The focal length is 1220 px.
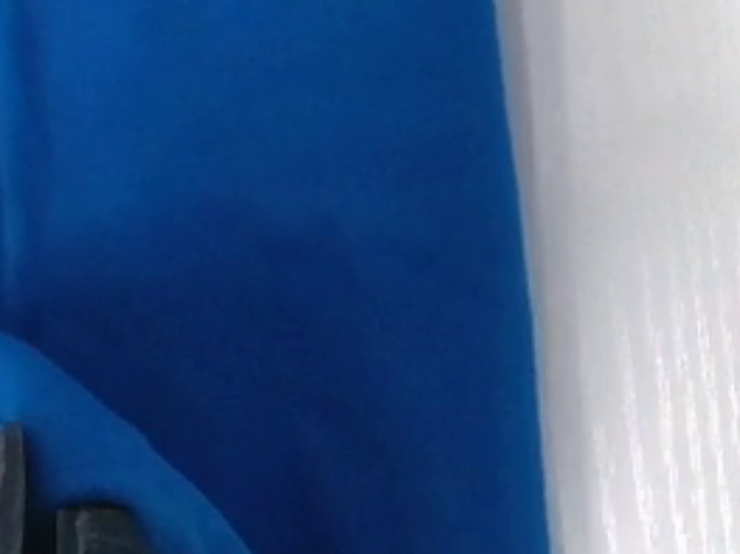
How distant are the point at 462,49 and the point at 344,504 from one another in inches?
2.71

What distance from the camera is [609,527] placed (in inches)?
7.18

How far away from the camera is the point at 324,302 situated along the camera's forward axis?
0.616 feet

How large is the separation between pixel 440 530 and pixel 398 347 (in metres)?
0.028

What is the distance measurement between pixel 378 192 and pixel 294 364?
1.14 inches

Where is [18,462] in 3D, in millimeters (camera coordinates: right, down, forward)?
(-41, 22, 137)

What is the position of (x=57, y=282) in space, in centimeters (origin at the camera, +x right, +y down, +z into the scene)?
(-5.1, 0.1, 19.6)

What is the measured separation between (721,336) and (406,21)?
0.198 feet

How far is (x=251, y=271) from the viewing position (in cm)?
19.0

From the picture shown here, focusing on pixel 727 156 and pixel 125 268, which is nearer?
pixel 727 156

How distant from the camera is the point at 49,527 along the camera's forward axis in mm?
117

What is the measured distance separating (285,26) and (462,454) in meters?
0.068

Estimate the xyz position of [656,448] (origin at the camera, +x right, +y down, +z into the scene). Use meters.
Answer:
(0.038, 0.024, 0.179)

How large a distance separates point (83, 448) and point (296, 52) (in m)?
0.072

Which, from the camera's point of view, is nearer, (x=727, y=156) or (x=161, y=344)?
(x=727, y=156)

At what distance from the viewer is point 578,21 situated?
0.581 feet

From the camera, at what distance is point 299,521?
7.50 inches

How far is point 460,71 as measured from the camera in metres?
0.180

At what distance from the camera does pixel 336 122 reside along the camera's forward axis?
18.5 centimetres

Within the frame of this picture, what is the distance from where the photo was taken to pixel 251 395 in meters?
0.191
